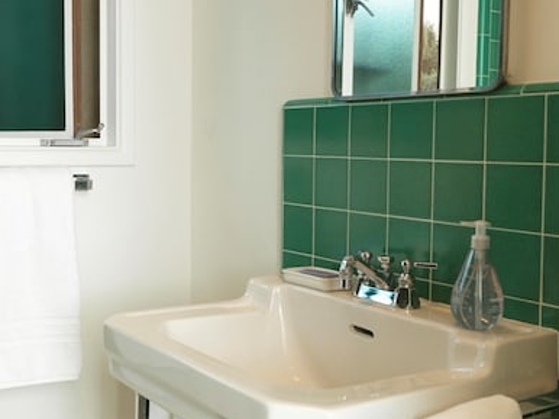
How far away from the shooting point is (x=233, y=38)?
1.85 m

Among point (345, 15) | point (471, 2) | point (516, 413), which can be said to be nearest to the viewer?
point (516, 413)

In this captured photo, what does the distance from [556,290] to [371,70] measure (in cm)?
54

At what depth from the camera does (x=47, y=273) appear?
5.64 ft

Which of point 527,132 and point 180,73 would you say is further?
point 180,73

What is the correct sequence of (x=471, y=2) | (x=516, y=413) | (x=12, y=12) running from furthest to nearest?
1. (x=12, y=12)
2. (x=471, y=2)
3. (x=516, y=413)

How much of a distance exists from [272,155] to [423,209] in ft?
1.53

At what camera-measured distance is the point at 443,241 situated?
1361mm

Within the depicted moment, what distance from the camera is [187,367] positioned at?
1119 millimetres

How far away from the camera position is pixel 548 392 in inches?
46.5

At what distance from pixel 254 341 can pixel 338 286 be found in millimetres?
191

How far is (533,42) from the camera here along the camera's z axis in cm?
123

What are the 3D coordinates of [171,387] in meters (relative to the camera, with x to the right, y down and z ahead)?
(-0.16, 0.27, 1.18)

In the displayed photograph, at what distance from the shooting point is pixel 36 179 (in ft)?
5.60

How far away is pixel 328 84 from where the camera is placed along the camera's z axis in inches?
63.2

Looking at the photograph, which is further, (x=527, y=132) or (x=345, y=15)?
(x=345, y=15)

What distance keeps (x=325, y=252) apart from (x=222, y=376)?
0.60m

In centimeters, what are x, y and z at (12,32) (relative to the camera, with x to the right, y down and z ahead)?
(-64, -42, 183)

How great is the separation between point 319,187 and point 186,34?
640mm

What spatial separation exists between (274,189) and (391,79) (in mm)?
423

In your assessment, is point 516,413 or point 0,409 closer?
point 516,413

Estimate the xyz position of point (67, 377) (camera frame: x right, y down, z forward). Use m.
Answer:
(-0.47, 0.38, 1.75)

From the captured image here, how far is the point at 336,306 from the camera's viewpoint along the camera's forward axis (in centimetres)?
143
